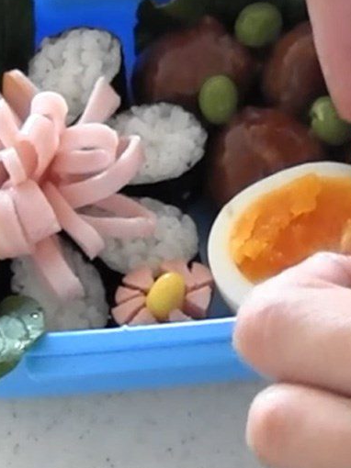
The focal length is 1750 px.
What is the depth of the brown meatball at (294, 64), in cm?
44.6
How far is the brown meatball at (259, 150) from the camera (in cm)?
44.0
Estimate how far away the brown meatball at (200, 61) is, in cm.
45.2
